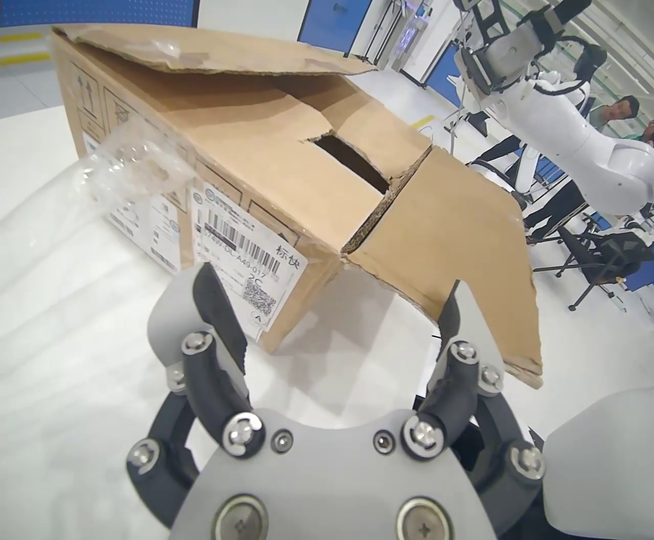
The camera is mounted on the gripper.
> Of the two, pixel column 442, row 283 and pixel column 576, row 334, which is closest to the camera? Format: JSON
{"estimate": "pixel column 442, row 283"}
> How far apart, point to point, are pixel column 398, row 261 and pixel column 582, row 250, in mm? Format: JSON
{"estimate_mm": 3096}
> does pixel column 354, row 372 sit closer to the lens than pixel column 434, row 262 does
Format: JSON
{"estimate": false}
> Say which is more distant from the camera: pixel column 582, row 250 or pixel column 446, row 17. Format: JSON
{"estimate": "pixel column 446, row 17"}
> Please report the distance between the lens and pixel column 398, row 261. Answer in mm. Format: JSON
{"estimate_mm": 138}
> Estimate the true distance between pixel column 446, row 17 and pixel column 576, row 334. Answer in mm. Format: JSON
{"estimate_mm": 5240}
